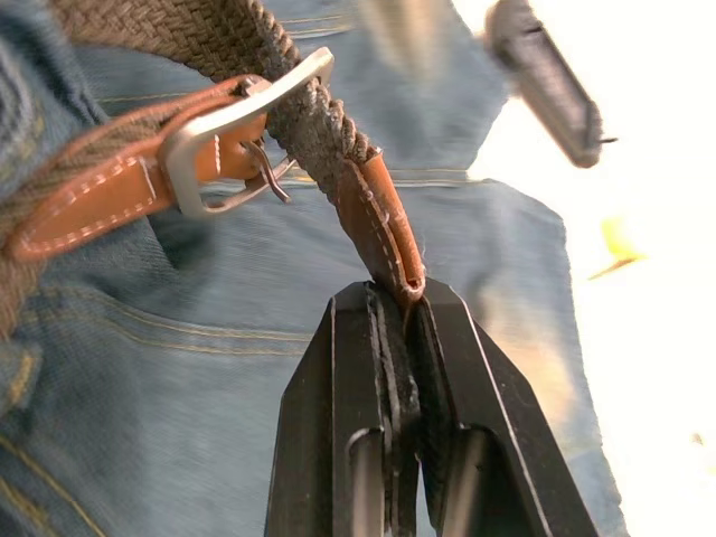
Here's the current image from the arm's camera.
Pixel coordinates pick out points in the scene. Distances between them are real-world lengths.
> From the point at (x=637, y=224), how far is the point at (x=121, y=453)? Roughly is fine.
~576 millimetres
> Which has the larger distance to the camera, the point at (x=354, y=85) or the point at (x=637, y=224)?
the point at (x=637, y=224)
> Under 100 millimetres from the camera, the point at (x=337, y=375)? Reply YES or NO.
YES
